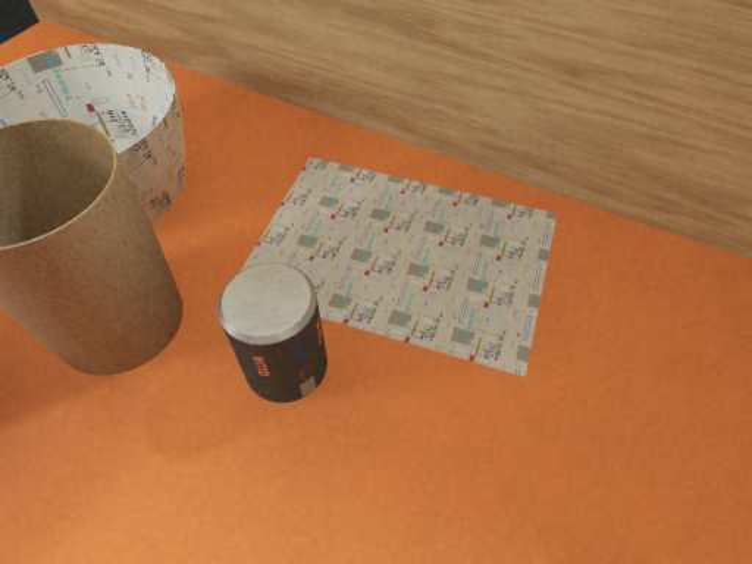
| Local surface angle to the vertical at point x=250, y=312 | 90° |
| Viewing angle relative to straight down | 36° |
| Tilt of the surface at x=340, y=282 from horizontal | 0° |
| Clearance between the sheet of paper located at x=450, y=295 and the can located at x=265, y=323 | 2.2cm |
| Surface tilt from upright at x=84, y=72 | 8° |
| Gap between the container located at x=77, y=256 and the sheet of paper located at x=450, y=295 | 4.5cm |
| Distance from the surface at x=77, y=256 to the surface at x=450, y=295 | 32.5cm |
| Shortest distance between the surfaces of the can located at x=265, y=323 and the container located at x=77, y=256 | 7.1cm |
